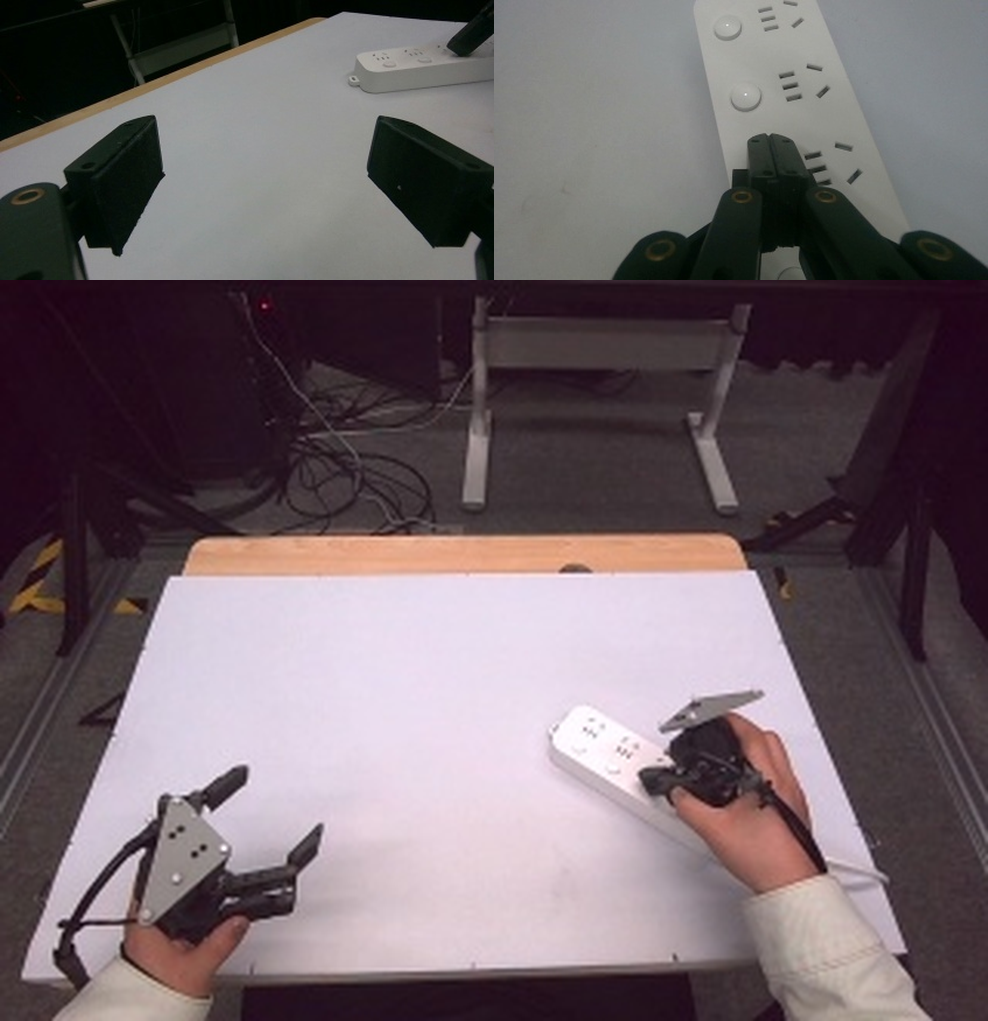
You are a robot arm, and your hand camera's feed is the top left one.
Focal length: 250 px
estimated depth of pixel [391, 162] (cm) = 9.0
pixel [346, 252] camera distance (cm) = 17.3
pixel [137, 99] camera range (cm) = 43.2
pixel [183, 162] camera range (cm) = 27.9
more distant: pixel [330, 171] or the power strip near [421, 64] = power strip near [421, 64]
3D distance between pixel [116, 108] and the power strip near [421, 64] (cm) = 44.7
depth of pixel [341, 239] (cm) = 18.1
